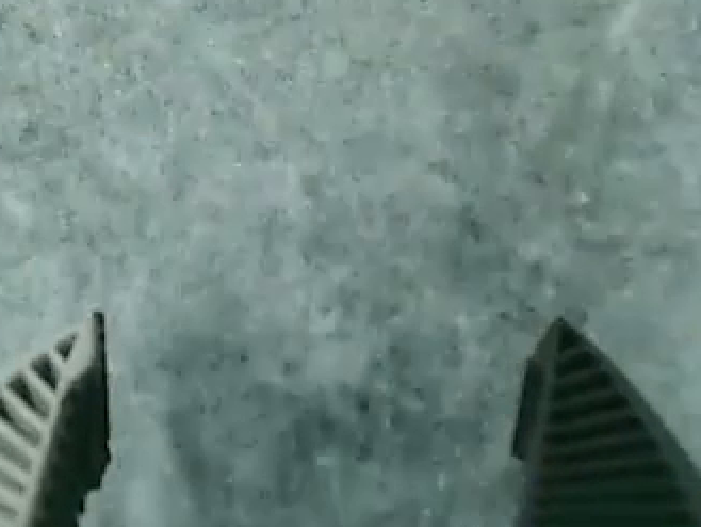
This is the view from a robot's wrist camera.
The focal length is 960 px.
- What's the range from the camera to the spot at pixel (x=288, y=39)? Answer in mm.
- The camera is 170 millimeters from the spot at pixel (x=288, y=39).
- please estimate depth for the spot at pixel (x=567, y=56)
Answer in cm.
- About 17.6 centimeters from the camera.
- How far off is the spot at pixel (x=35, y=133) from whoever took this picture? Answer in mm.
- Maybe 159 millimeters.
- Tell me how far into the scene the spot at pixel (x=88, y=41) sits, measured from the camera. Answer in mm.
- Approximately 165 millimeters.
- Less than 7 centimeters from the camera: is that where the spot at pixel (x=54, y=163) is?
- No.
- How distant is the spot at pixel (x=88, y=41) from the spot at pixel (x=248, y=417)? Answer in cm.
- roughly 7.1 centimeters
